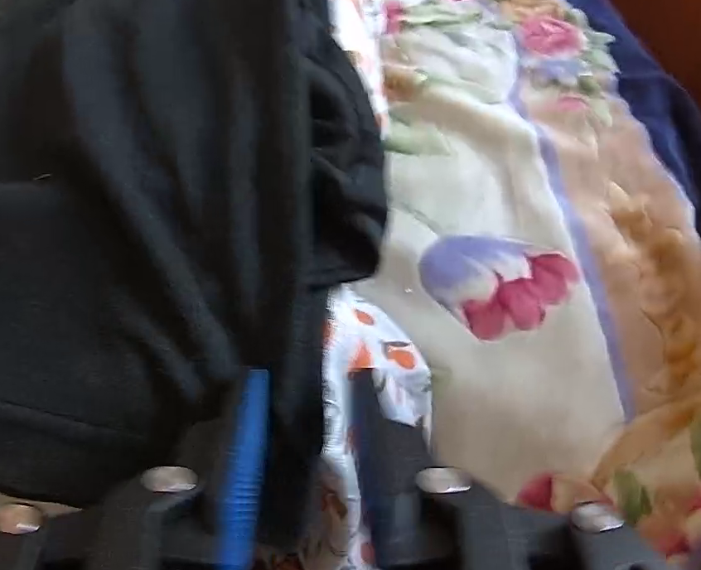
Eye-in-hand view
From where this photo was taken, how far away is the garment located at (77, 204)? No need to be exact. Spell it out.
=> one hundred thirty-five millimetres
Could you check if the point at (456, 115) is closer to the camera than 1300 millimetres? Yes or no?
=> yes
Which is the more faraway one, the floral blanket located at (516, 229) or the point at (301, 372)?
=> the floral blanket located at (516, 229)
